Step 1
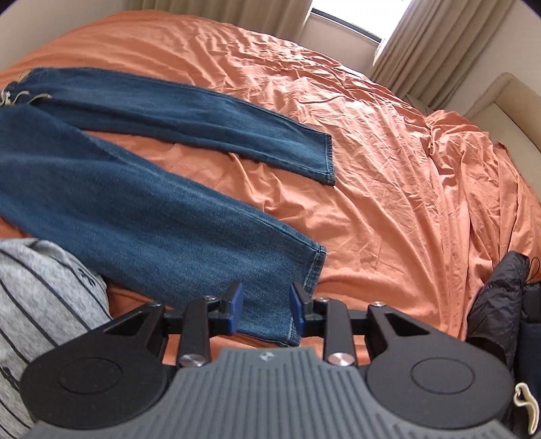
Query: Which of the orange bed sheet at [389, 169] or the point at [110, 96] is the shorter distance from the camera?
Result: point at [110, 96]
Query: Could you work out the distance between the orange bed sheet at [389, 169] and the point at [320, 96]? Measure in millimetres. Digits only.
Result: 331
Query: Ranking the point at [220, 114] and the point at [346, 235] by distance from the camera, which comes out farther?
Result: point at [220, 114]
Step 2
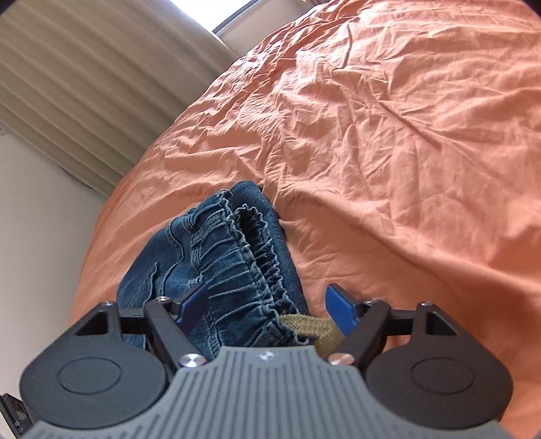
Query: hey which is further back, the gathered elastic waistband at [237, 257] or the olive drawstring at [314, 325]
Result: gathered elastic waistband
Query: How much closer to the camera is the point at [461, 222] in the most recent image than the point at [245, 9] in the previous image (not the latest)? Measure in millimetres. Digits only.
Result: 1140
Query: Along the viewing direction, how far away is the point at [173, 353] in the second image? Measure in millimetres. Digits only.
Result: 60
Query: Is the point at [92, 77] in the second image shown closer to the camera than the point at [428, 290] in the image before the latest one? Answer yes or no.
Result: no
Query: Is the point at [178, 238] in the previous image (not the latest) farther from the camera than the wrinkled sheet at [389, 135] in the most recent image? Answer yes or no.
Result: yes
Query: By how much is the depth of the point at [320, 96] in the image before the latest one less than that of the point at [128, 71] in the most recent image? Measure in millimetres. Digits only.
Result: 462
